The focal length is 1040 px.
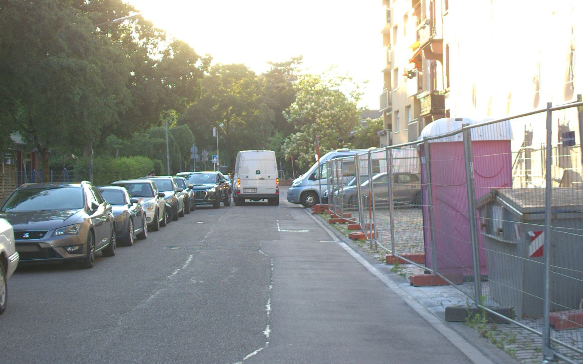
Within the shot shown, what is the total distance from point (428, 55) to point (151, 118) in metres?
16.5

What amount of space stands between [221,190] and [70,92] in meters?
16.4

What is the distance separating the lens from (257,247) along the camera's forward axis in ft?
72.2

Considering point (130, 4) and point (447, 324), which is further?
point (130, 4)

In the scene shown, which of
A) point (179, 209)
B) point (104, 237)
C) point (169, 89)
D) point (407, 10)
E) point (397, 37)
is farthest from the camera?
point (397, 37)

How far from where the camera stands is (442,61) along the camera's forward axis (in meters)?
53.5

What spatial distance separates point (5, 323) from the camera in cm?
1064

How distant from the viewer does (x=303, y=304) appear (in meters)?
12.3

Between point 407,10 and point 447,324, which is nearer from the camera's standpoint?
point 447,324

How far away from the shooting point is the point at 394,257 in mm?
19404

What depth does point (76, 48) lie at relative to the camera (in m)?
28.7

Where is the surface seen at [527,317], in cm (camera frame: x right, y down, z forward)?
(240, 140, 1050)

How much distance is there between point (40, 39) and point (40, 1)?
1.15 metres

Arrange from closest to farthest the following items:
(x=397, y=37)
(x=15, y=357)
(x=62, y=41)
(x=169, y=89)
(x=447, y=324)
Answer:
1. (x=15, y=357)
2. (x=447, y=324)
3. (x=62, y=41)
4. (x=169, y=89)
5. (x=397, y=37)

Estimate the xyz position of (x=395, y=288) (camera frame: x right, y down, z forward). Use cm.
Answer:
(146, 151, 1428)

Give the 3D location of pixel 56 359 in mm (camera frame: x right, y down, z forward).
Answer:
(-1894, 1470, 8461)

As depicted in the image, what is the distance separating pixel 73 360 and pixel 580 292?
5.07m

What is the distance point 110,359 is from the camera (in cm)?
844

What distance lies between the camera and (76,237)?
1639 cm

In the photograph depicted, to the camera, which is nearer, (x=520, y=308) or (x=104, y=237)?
(x=520, y=308)

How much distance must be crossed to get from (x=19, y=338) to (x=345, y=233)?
58.3 feet

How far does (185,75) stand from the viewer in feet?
178

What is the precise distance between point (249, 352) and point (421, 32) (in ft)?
165
